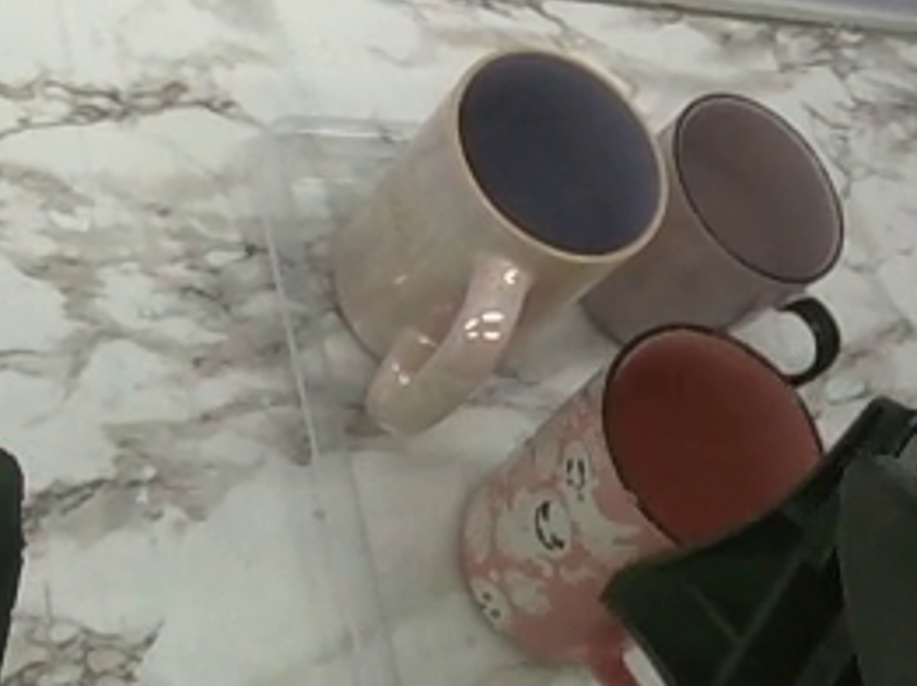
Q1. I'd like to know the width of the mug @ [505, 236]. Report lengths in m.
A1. 0.076

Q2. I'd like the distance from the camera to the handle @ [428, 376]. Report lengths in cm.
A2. 46.1

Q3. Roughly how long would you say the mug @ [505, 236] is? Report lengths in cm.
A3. 13.5

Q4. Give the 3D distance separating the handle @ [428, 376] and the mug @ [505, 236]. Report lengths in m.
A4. 0.054

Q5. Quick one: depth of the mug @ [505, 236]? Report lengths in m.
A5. 0.452

